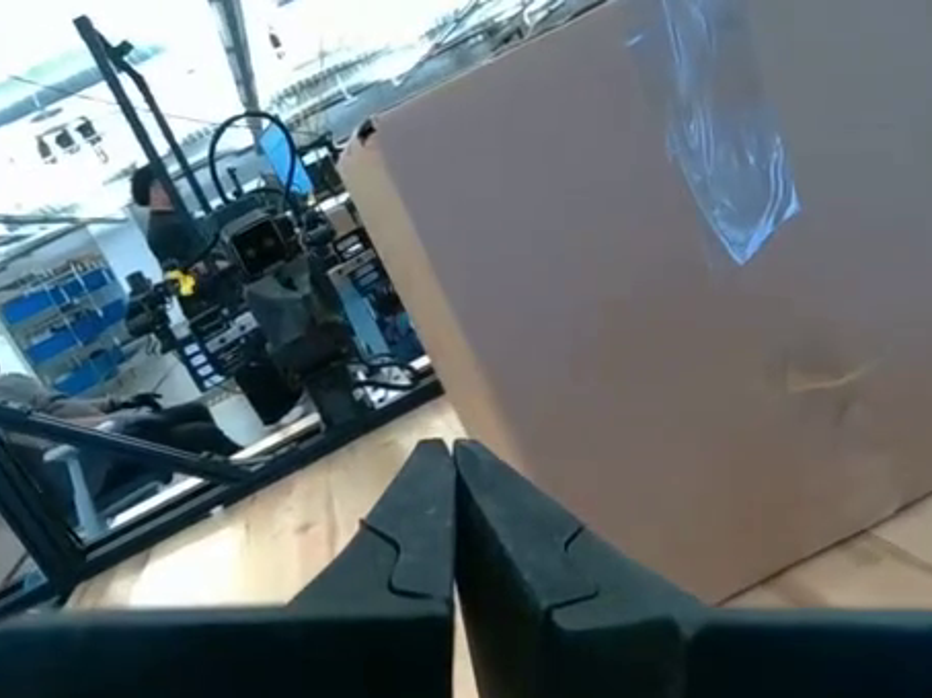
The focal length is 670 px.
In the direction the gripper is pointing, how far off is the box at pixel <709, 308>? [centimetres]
About 16.6 centimetres along the axis.

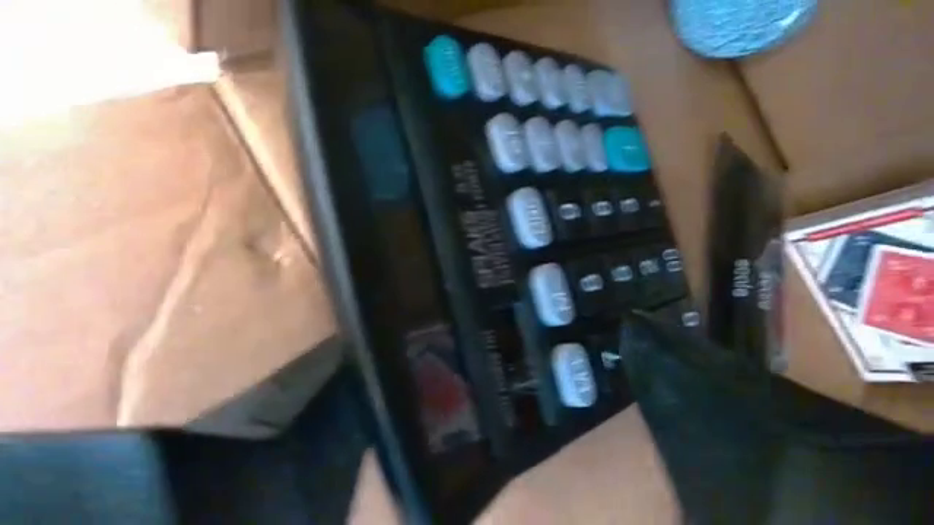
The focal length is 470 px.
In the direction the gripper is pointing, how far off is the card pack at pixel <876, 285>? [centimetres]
About 12.3 centimetres along the axis.

